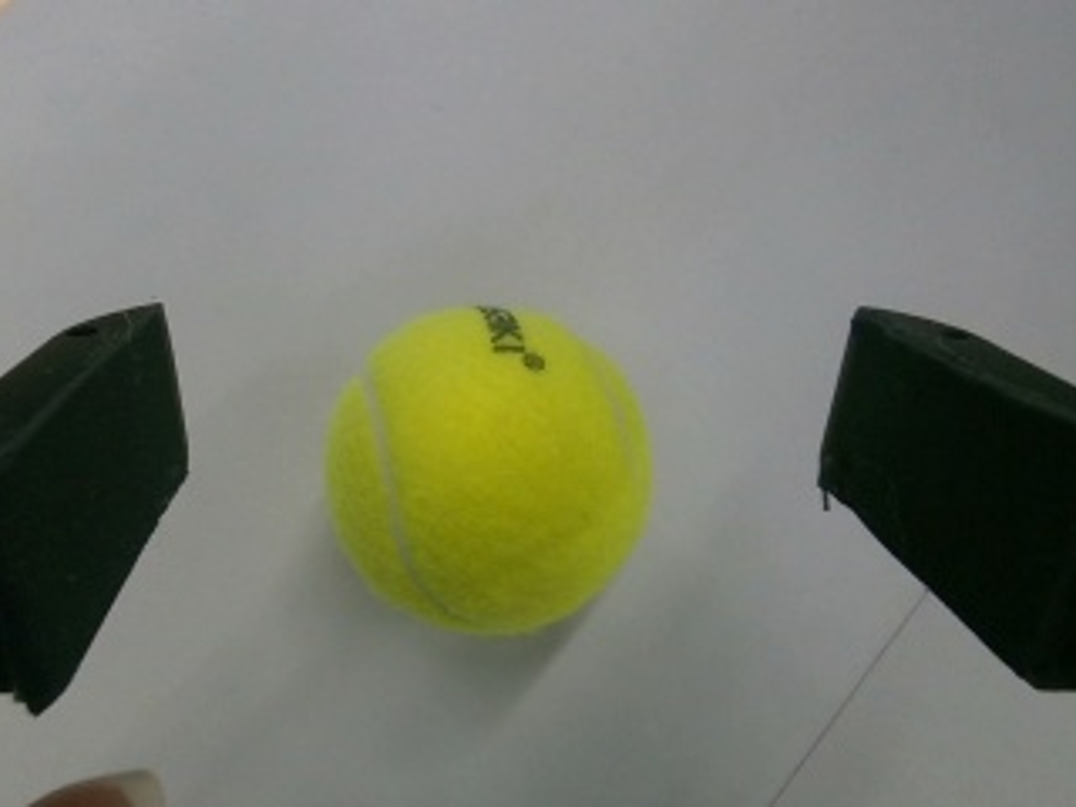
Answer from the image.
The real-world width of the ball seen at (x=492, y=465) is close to 0.06 meters.
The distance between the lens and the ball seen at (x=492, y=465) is 0.12 meters.
